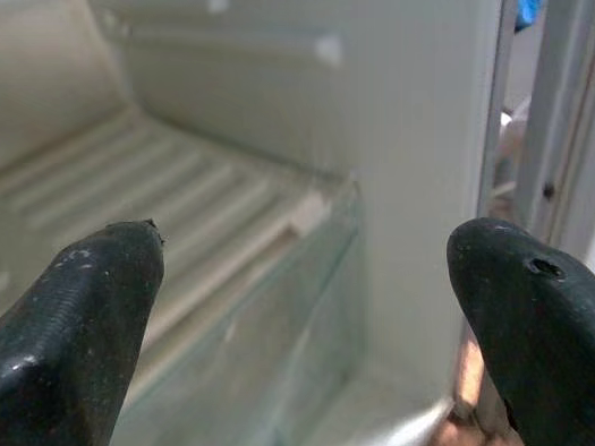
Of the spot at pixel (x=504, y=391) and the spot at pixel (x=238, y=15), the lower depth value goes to the spot at pixel (x=504, y=391).
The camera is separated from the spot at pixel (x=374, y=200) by 32.4 centimeters.
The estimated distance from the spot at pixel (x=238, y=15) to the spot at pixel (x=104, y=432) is 28.2 centimeters.
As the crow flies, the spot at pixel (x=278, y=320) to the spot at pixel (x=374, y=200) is 10.6 centimeters.
